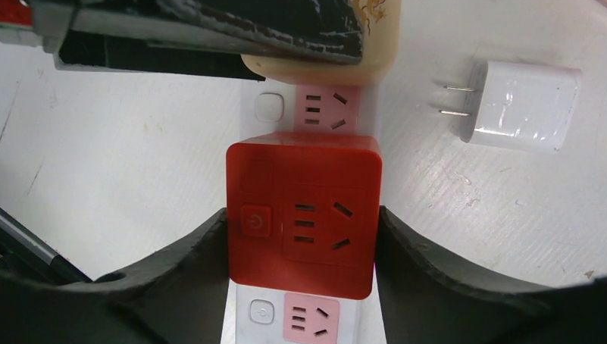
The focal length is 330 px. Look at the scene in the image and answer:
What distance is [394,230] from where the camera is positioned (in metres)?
0.112

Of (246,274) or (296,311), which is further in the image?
(296,311)

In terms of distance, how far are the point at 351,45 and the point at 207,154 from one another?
148 millimetres

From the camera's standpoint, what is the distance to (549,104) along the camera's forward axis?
15.1cm

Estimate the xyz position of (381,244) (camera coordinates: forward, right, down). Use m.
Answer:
(0.125, 0.030, 0.027)

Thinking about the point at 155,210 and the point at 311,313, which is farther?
the point at 155,210

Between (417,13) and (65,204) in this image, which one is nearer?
(417,13)

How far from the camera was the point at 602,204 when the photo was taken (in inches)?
6.99

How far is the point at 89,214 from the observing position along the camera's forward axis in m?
0.254

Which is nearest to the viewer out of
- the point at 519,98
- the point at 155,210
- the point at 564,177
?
the point at 519,98

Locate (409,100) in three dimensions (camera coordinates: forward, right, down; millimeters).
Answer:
(189, 62, -42)

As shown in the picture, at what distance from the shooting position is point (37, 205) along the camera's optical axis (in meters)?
0.265

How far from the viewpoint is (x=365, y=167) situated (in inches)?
4.47

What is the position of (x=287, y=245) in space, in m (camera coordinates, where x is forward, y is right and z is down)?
(0.124, -0.006, 0.028)

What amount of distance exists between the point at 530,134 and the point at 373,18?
0.343 ft

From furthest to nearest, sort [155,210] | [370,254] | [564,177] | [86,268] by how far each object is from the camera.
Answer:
[86,268] → [155,210] → [564,177] → [370,254]

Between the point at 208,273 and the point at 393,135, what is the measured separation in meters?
0.135

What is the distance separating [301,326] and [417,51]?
0.170 m

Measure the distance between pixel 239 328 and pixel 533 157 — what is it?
19.7 centimetres

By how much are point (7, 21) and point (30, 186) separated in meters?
0.256

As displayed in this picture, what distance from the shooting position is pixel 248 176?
0.122 m

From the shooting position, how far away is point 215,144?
220 mm

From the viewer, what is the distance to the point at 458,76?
182 mm
